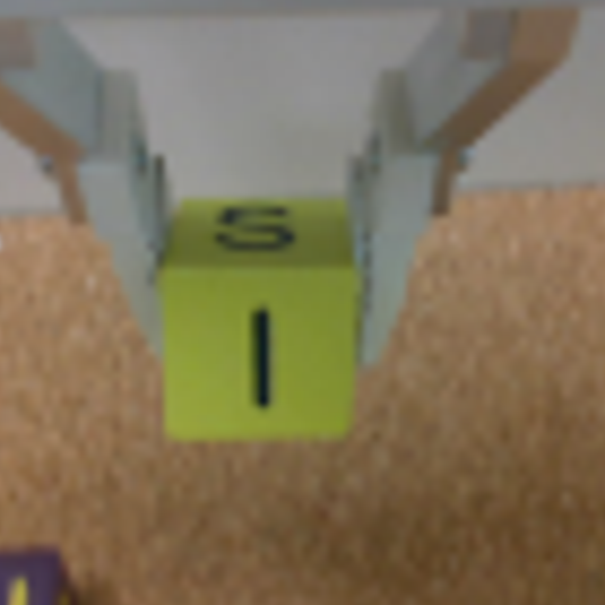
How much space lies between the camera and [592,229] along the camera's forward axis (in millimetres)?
388

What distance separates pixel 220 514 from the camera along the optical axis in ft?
0.969

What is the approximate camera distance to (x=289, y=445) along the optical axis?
31.3cm

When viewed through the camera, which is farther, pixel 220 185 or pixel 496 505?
pixel 220 185

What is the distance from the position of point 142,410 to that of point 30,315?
6.3 cm

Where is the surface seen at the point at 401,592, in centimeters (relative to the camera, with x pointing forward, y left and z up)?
(28.2, -3.1, -9.0)

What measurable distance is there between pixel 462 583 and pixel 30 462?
146 mm

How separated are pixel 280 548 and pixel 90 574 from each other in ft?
0.195

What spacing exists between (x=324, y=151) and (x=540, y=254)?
0.327 feet

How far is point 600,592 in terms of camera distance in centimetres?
28.6

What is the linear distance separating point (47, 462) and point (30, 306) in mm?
70

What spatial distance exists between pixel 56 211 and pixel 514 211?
0.193m

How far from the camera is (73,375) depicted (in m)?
0.328

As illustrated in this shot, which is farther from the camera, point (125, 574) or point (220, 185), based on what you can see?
point (220, 185)

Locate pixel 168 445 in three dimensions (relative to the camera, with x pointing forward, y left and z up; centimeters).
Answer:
(31.1, 4.6, -4.9)

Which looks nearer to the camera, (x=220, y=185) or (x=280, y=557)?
(x=280, y=557)

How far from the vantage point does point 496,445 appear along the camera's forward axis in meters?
0.318

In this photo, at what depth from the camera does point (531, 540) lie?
29.5cm

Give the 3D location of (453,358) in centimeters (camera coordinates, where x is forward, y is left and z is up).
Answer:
(34.1, -5.7, -2.1)

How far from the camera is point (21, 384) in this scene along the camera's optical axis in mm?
324

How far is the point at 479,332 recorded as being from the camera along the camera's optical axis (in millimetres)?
350
